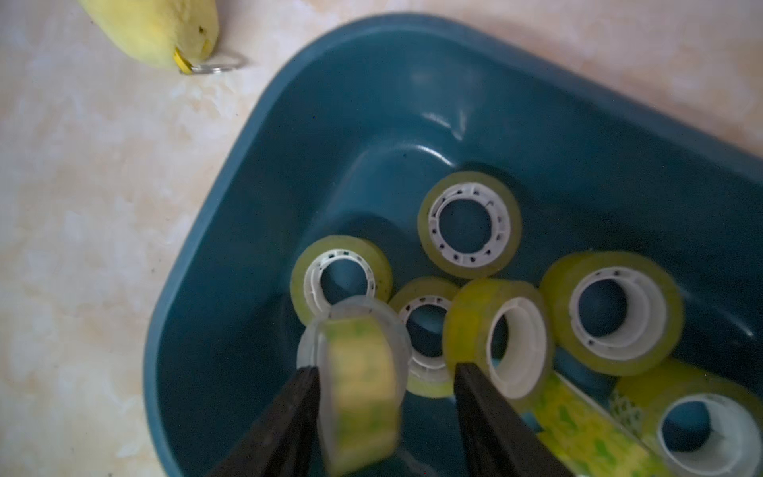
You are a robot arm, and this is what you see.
The fingertips will meet the storage box @ (314, 124) after a gripper-frame move of 0.029 meters to the left, 0.077 meters up and 0.055 meters forward.
